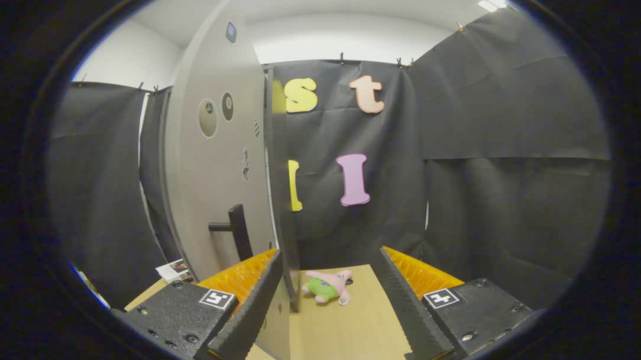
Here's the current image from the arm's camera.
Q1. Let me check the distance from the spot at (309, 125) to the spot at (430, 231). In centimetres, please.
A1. Roughly 101.6 cm

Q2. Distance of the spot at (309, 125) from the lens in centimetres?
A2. Roughly 103.4 cm

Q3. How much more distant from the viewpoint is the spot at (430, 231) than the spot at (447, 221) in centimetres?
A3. Roughly 15.0 cm

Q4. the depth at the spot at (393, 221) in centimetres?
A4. Roughly 105.9 cm

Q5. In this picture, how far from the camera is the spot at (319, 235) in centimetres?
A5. Roughly 106.2 cm

